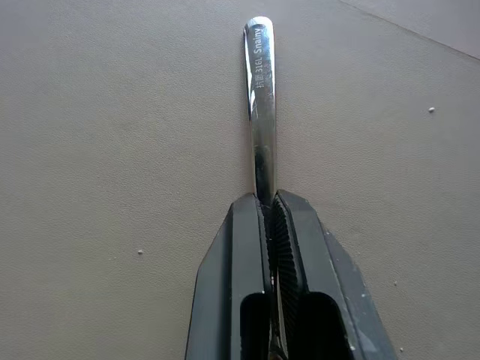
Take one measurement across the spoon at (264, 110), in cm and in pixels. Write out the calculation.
True size ≈ 1.0 cm
Edge pixels: (248, 111), (275, 110)
Apparent size = √((275 - 248)² + (111 - 110)²) = 27 px
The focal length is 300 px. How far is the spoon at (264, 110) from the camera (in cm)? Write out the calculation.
Depth = focal length × true size / apparent size = 300 × 1.0 / 27 = 11.1 cm
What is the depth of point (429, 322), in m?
0.09
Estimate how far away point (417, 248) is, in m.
0.10
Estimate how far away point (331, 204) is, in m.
0.10
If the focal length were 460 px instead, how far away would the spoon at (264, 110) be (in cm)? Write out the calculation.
Depth = focal length × true size / apparent size = 460 × 1.0 / 27 = 17.0 cm
